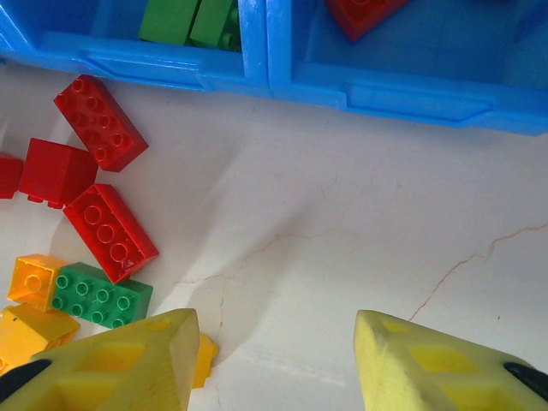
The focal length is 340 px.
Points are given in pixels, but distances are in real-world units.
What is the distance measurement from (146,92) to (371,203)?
179mm

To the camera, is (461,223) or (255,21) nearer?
(255,21)

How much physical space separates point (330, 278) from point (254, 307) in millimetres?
57

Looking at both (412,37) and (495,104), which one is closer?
(495,104)

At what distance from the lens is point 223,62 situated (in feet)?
0.59

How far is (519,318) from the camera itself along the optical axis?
0.703ft

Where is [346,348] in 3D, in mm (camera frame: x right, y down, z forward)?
(51, 98, 229)

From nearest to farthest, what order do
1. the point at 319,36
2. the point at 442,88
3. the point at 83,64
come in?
1. the point at 442,88
2. the point at 83,64
3. the point at 319,36

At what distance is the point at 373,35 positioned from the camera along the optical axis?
0.22 metres

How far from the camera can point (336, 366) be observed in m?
0.23

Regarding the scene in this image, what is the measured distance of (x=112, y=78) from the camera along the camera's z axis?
0.22 meters

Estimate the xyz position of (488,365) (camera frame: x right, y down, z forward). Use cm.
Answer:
(4.1, 3.0, 6.4)

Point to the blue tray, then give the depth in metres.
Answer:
[411, 98], 0.173 metres

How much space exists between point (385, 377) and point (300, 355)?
0.18 m

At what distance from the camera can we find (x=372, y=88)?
0.566ft

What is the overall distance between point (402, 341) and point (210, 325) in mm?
193

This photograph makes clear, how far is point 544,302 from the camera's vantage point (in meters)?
0.21

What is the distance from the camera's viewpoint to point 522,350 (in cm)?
21.4
